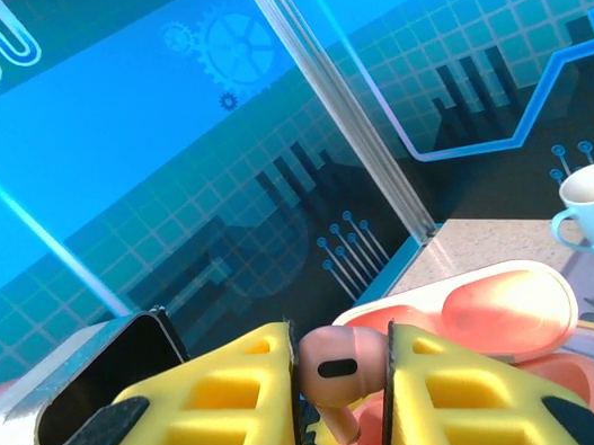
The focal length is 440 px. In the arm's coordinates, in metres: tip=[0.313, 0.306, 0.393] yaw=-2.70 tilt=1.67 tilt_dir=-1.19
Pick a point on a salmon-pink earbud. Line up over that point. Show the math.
Salmon-pink earbud: pixel (343, 359)
Spot straight below the gripper: (342, 350)
Gap right in the image ≈ 0.003 m
Gap up in the image ≈ -0.009 m
Image right, in the arm's axes = (cos(yaw), sin(yaw)) = (cos(-2.70), sin(-2.70)) = (-0.904, -0.427)
Image up, in the arm's axes = (-sin(yaw), cos(yaw)) = (0.427, -0.904)
Move = gap right * image right + gap up * image up = 0.003 * (-0.904, -0.427) + (-0.009) * (0.427, -0.904) = (-0.007, 0.007) m
Goal = tip + move = (0.313, 0.306) + (-0.007, 0.007) = (0.306, 0.313) m
Distance to move = sqrt((-0.007)^2 + 0.007^2) = 0.010 m
Lined up before moving (within 0.02 m)? 0.010 < 0.02, so yes
